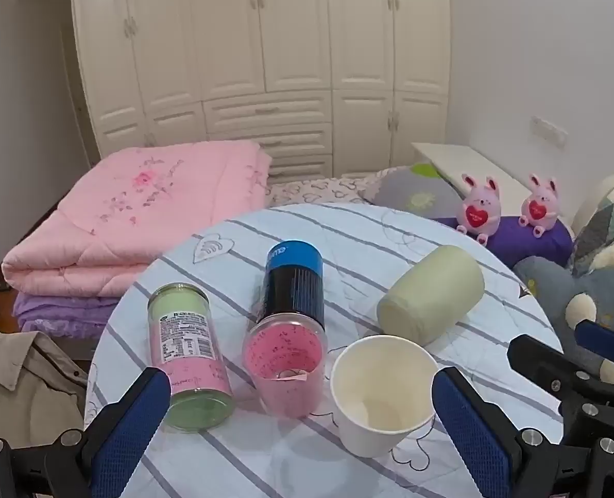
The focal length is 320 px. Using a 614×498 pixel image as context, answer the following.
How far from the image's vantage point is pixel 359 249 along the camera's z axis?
0.436 m

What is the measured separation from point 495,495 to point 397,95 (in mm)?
2112

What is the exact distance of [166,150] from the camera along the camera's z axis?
1.363 m

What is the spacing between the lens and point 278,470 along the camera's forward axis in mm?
201

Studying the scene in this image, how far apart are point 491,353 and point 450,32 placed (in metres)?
2.118

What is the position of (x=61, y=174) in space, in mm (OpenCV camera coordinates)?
(-2461, -830, 2443)

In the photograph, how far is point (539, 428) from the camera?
20.0 cm

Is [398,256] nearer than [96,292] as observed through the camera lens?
Yes

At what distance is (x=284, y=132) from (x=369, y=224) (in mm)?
1595

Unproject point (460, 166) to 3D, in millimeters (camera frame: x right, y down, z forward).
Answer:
(735, -408, 1373)

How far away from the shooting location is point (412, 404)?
0.677 ft

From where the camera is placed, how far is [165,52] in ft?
4.951

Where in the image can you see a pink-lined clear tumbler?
[283, 369]

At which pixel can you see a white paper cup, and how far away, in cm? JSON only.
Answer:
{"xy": [380, 395], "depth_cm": 24.1}

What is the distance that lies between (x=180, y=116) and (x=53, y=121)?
6.033 feet

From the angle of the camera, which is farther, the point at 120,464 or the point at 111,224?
the point at 111,224

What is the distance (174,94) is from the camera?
66.02 inches

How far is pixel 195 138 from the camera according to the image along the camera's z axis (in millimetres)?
1858

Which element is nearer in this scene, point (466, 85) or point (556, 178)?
point (556, 178)

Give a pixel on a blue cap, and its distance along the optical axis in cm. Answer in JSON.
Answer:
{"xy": [295, 256], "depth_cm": 32.9}

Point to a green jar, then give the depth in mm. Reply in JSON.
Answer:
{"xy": [189, 357], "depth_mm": 224}
